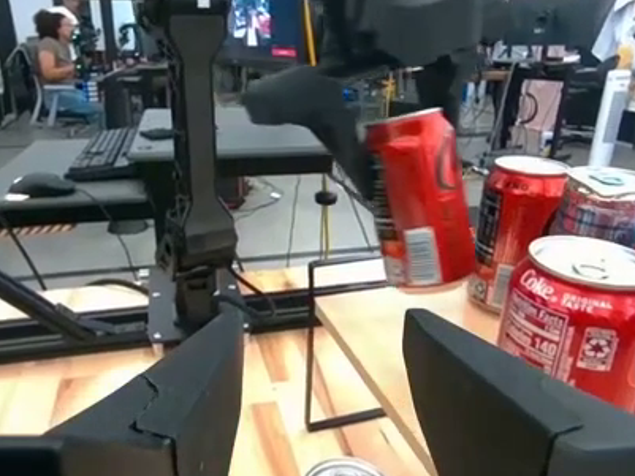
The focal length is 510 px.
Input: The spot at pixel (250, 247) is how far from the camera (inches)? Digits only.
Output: 110.0
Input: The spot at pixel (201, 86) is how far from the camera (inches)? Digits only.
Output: 20.3
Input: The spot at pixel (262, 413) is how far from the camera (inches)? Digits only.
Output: 20.5
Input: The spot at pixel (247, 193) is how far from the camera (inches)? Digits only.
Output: 140.2
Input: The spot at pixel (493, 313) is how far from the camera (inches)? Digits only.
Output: 17.4
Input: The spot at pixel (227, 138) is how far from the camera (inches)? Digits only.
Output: 43.3
